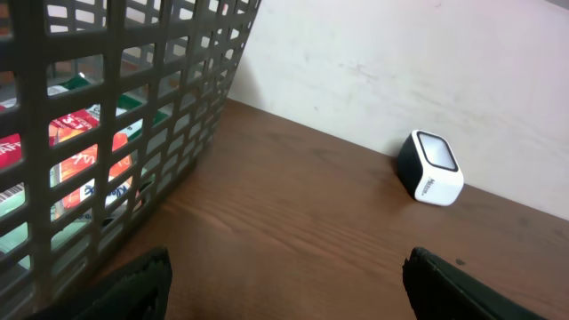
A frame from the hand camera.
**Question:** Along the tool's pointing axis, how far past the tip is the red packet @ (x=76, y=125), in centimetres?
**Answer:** 19.8

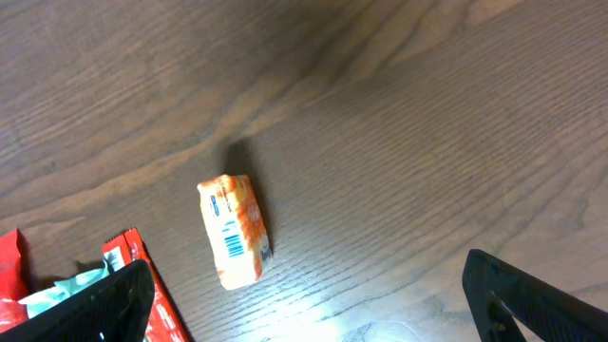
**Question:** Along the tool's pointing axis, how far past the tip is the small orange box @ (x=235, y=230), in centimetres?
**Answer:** 9.7

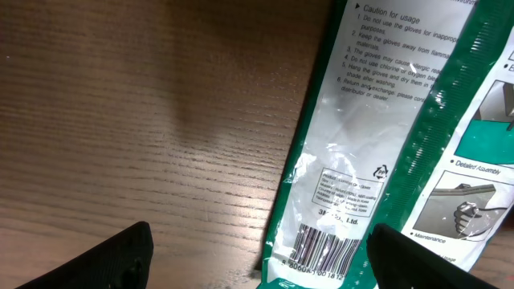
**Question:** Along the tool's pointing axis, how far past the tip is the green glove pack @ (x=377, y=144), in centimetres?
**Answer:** 4.6

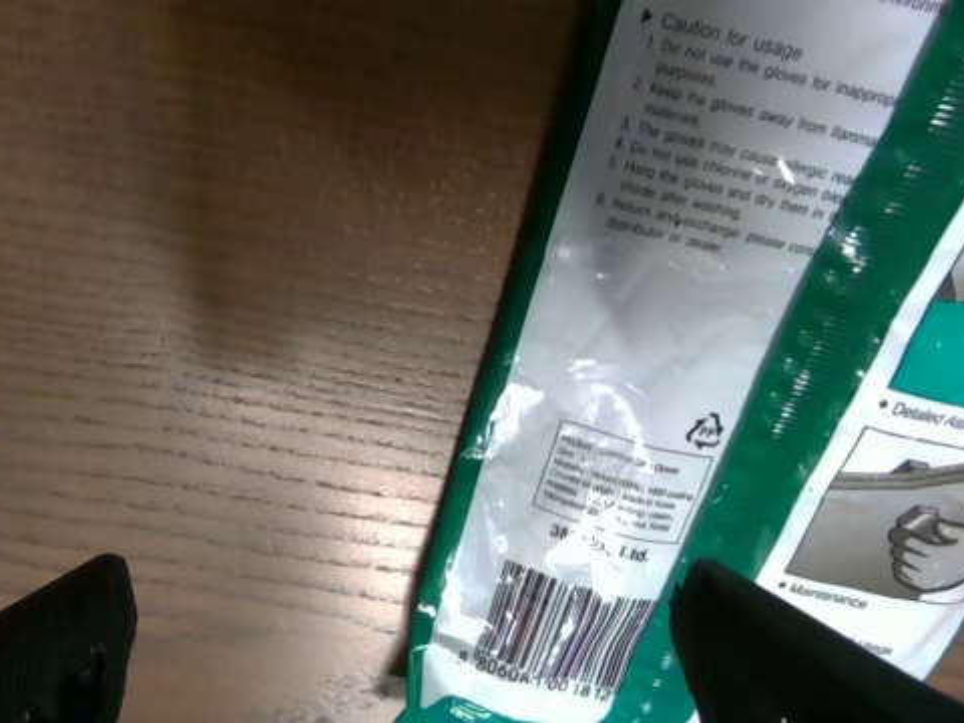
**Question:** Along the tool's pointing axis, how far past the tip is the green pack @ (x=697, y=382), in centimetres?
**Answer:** 4.6

